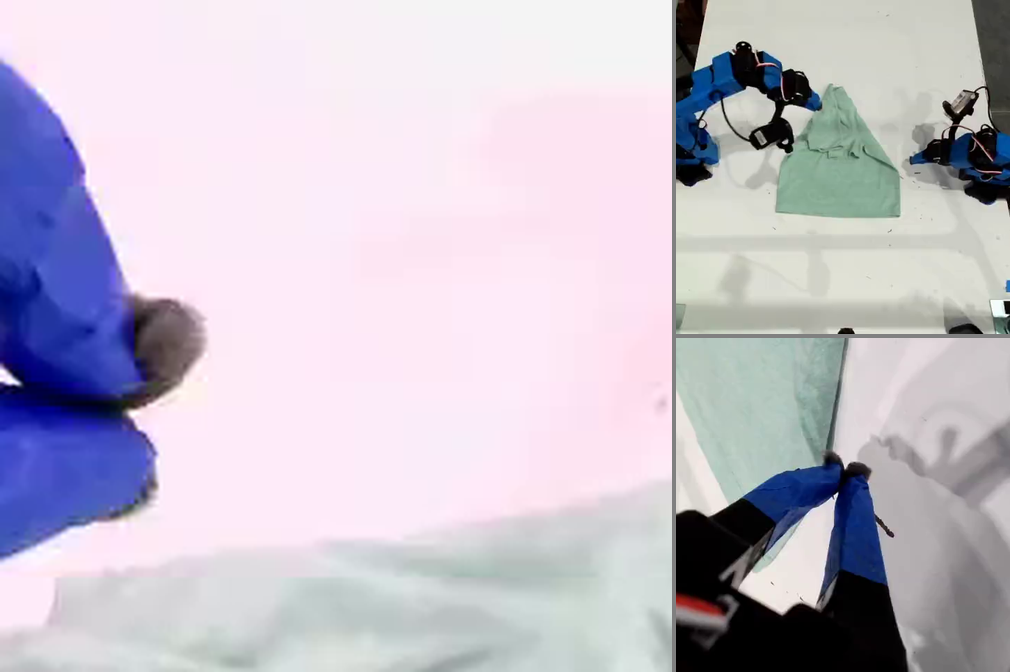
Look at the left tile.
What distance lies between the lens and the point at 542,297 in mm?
255

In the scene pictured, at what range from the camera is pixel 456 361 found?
0.829 ft

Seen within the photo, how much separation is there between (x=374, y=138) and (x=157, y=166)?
0.074 metres

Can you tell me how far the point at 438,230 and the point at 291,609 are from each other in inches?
4.07

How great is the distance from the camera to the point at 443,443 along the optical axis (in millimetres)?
238

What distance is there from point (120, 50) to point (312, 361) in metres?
0.202

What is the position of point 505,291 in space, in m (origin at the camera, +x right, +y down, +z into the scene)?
(0.035, -0.009, 0.261)

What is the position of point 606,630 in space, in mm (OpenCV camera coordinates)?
(43, 47, 193)

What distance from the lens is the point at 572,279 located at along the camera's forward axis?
0.255m

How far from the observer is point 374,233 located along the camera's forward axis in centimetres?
29.4

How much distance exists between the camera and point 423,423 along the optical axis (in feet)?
0.803

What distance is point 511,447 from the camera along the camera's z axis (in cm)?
23.1

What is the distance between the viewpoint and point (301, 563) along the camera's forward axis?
0.226 metres

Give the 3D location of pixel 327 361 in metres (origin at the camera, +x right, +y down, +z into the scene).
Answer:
(-0.002, 0.006, 0.269)

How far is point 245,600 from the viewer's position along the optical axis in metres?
0.224

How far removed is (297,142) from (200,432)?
10.1 cm

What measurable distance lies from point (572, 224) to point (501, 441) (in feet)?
0.190

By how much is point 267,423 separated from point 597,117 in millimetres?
103
